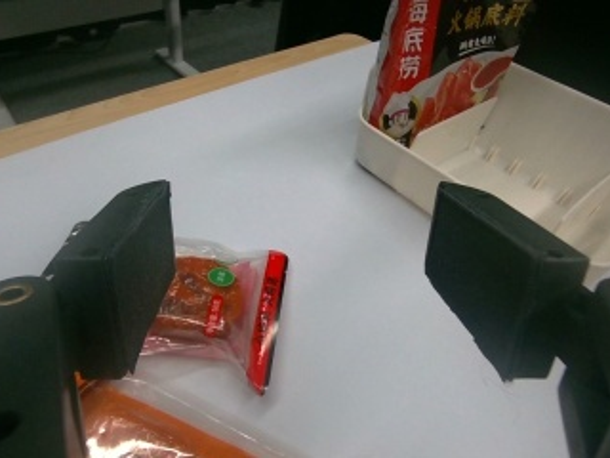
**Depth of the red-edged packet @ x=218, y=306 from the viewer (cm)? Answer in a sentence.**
From the viewpoint of this photo, the red-edged packet @ x=218, y=306 is 24.7 cm away.

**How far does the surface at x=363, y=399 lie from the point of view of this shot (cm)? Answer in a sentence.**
The distance from the camera to the surface at x=363, y=399 is 24.5 cm.

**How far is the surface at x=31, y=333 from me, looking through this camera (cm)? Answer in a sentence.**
The surface at x=31, y=333 sits 5.8 cm from the camera.

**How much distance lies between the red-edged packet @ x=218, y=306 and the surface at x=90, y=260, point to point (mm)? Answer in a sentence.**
The 3D distance between the red-edged packet @ x=218, y=306 and the surface at x=90, y=260 comes to 185 mm.

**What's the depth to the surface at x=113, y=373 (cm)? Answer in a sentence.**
In camera coordinates, the surface at x=113, y=373 has a depth of 7.5 cm.

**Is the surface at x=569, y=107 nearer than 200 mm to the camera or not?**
no

